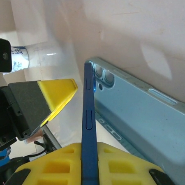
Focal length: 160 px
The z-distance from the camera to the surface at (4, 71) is 20 cm.
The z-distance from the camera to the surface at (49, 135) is 47 cm.
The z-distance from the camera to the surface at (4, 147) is 17 cm.
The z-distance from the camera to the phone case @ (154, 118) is 14 cm.
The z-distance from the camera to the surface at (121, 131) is 18 cm.
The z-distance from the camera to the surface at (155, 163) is 15 cm.
